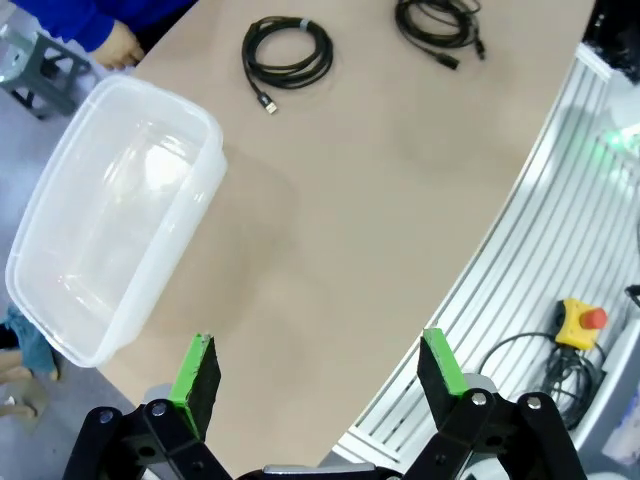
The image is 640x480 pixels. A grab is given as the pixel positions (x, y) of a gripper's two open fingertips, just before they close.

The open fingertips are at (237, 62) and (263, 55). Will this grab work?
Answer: Yes

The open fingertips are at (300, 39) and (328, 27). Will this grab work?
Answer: Yes

